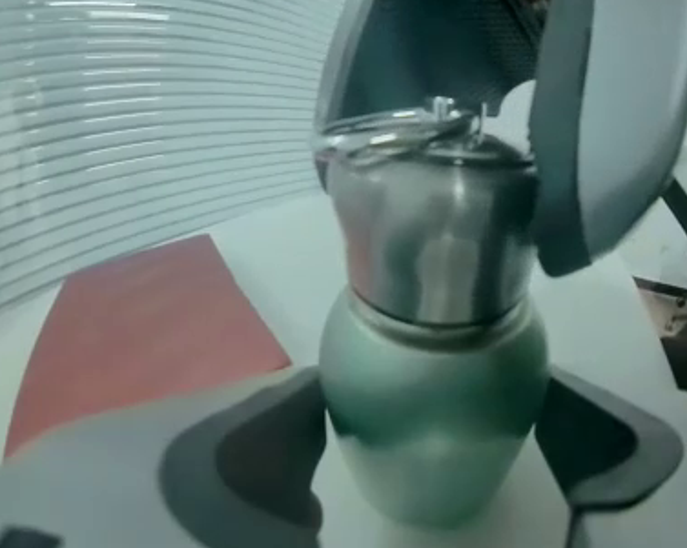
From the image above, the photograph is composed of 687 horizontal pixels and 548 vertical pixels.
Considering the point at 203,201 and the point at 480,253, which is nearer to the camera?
the point at 480,253

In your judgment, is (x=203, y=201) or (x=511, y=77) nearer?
(x=511, y=77)

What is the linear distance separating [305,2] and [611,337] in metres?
0.720

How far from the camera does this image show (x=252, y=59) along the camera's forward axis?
1.355 feet

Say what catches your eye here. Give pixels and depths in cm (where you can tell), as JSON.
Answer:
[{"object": "grey shell", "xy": [613, 46]}, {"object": "steel lid", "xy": [425, 228], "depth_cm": 4.4}, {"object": "travel cup", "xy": [434, 399], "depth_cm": 5.5}]

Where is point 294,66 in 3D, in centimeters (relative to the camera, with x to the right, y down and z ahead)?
(-12.1, -39.9, 46.9)

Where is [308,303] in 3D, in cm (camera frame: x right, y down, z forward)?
(-3.1, 2.6, 25.4)

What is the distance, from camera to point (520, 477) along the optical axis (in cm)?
10.1

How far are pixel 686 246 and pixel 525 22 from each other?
206.5 cm

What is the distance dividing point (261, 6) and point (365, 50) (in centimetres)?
52.9

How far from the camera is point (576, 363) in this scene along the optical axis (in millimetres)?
144

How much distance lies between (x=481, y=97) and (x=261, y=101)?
0.489 meters

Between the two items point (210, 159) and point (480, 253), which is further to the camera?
point (210, 159)

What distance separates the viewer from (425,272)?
0.153 ft

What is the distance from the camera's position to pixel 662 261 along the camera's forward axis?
0.944 meters

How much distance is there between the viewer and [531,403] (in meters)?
0.057

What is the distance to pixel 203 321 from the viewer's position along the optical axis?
0.181 meters

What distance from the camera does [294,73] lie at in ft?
1.561
